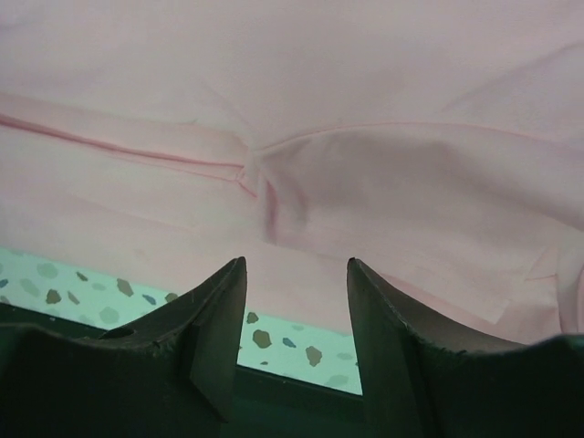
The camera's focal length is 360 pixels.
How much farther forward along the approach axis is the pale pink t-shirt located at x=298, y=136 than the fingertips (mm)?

77

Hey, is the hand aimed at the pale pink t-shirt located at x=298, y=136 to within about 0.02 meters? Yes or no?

Yes

